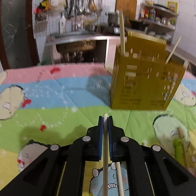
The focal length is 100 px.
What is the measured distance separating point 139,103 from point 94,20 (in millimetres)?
1461

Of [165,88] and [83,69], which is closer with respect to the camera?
[165,88]

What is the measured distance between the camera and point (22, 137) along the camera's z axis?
0.162m

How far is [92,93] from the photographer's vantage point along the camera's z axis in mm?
263

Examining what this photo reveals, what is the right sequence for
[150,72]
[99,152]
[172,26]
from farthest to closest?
[172,26] → [150,72] → [99,152]

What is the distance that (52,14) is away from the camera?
893 millimetres

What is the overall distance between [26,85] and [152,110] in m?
0.388

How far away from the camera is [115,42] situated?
3.318 feet

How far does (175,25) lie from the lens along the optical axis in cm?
112.3

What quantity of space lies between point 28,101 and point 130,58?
0.265 m

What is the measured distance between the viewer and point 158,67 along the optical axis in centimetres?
15.6

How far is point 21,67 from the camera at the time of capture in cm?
119.3

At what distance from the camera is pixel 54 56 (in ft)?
2.920

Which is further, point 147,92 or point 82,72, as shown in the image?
point 82,72

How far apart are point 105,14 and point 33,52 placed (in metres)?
1.132

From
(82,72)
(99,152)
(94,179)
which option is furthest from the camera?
(82,72)

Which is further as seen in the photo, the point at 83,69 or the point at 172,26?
the point at 172,26

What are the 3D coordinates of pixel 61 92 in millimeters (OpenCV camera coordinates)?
(-99, -14, 261)

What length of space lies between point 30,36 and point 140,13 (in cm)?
185.0

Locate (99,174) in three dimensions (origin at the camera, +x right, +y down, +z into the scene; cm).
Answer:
(-0.1, 12.6, 13.3)

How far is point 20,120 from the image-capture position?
18.9 centimetres

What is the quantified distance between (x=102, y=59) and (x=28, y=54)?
3.585 feet

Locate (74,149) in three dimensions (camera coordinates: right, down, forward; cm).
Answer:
(-1.7, 3.5, 6.3)
